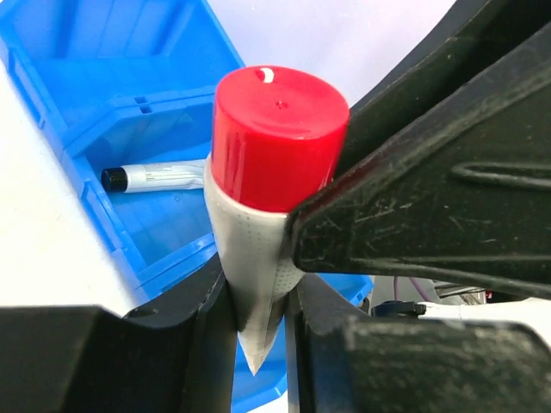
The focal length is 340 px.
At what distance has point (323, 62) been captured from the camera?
1.746ft

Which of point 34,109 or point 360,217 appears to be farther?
point 34,109

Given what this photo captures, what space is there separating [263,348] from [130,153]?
1.077 feet

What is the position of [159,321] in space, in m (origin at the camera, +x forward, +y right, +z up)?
(0.064, -0.022, -0.021)

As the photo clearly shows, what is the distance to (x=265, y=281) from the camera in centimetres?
9.1

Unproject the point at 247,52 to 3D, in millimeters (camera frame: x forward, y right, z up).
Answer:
(558, -43, 262)

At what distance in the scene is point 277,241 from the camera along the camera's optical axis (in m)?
0.08

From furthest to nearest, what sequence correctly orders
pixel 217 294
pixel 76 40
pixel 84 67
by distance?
pixel 84 67, pixel 76 40, pixel 217 294

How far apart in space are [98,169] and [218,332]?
0.34 metres

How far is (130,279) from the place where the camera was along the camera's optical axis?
332 mm

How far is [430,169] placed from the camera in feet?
0.21

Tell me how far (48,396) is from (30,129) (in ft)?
1.40

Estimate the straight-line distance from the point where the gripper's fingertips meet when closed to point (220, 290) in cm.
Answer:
5.9

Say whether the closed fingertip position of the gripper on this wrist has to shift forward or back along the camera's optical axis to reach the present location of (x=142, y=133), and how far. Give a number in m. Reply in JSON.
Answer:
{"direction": "forward", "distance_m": 0.213}

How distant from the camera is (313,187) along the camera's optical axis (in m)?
0.07

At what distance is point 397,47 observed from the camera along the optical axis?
1.590 ft

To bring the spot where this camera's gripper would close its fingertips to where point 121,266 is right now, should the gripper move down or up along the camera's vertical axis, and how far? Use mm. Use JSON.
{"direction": "down", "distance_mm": 39}

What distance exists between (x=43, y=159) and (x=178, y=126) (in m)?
0.15

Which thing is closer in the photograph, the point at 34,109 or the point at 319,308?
the point at 319,308

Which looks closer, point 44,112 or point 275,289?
point 275,289

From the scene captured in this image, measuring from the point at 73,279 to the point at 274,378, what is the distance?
0.726 ft

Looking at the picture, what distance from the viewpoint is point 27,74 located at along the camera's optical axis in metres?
0.33

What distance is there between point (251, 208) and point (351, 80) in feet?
1.72

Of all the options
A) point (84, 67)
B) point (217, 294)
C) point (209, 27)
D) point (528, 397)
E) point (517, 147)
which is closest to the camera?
point (528, 397)

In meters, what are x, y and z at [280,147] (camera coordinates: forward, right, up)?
(0.061, 0.001, 0.011)

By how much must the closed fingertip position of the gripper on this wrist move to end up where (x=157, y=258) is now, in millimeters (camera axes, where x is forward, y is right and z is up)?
(244, -131, -39)

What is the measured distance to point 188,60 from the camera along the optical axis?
0.49 m
